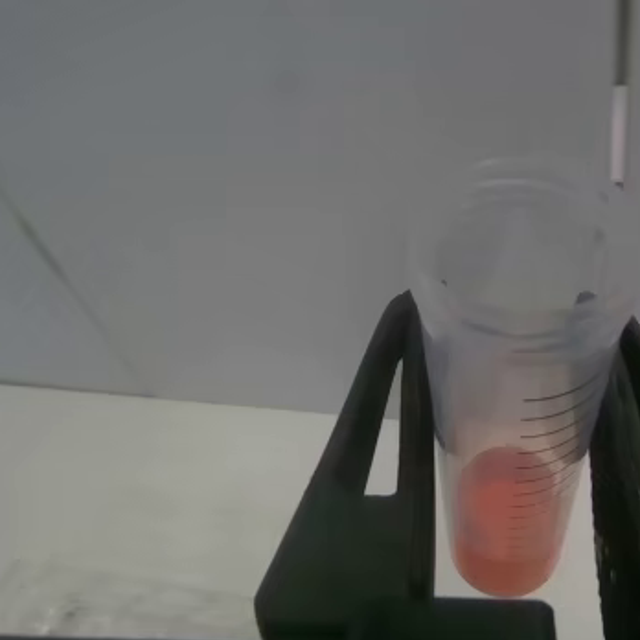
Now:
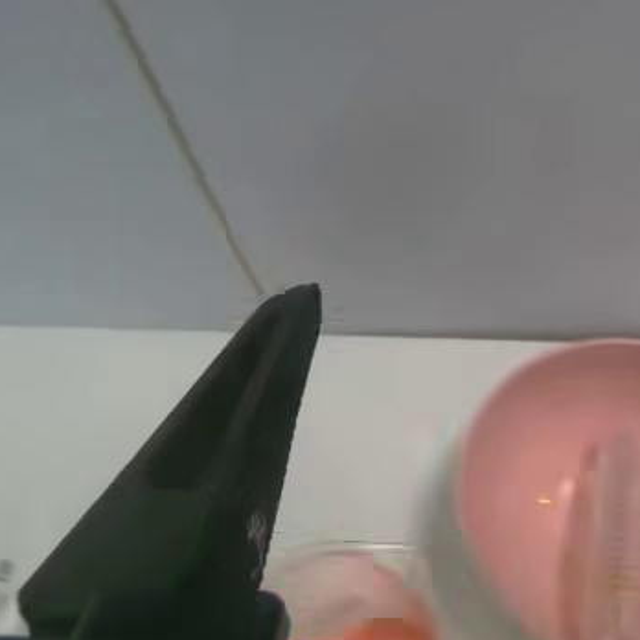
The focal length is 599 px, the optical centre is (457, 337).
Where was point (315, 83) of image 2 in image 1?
out of view
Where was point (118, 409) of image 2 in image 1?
hidden
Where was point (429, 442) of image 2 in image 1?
out of view
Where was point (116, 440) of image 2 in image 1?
hidden
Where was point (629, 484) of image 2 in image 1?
out of view
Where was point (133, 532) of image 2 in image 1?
on the gripper
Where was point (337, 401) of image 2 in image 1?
out of view
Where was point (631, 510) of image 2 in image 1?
out of view
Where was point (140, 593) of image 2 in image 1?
on the gripper
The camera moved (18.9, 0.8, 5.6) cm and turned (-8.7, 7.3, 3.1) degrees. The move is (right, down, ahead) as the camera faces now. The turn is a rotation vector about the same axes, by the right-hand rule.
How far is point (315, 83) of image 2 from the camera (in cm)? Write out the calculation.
Same point in image 1: out of view, so can't triangulate
Depth ≈ 25.7 cm
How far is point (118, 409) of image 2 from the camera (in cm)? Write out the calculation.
Same point in image 1: hidden, so can't triangulate
Depth ≈ 37.6 cm
